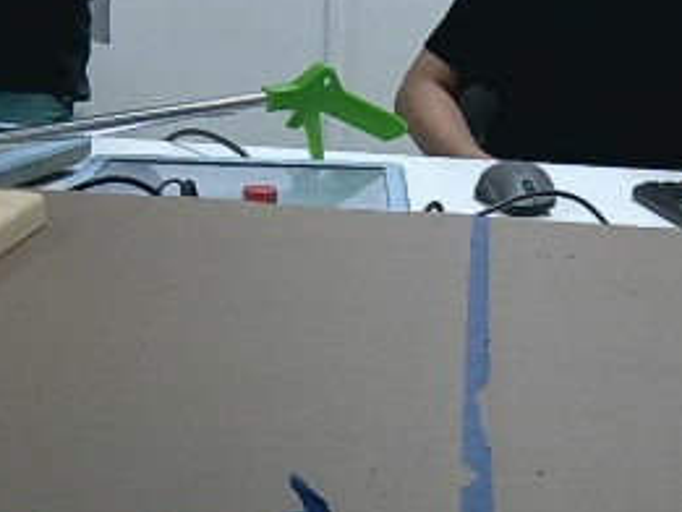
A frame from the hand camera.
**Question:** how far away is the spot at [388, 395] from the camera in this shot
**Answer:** 44.9 centimeters

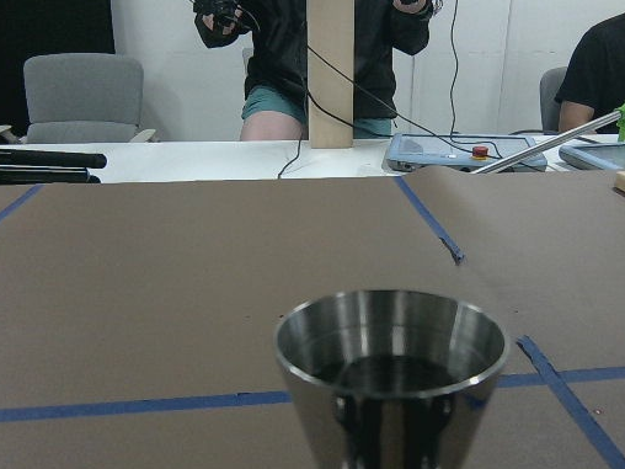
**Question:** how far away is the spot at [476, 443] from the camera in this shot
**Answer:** 26.2 centimeters

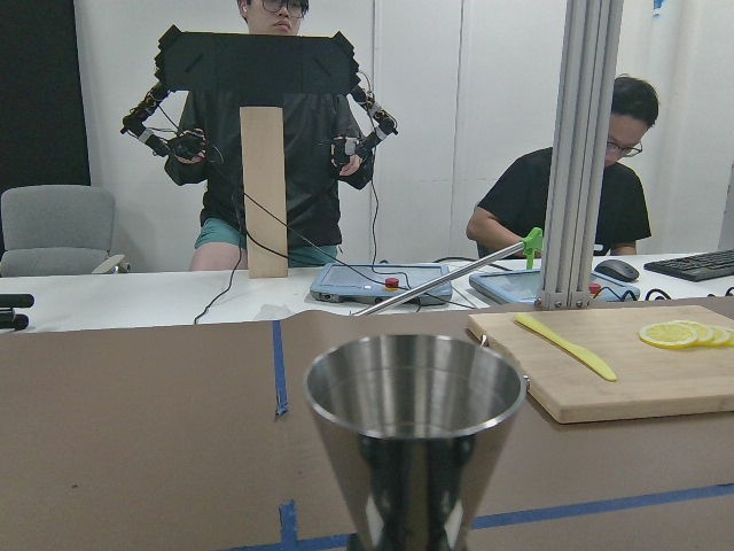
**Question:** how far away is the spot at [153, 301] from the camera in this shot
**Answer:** 110.9 centimeters

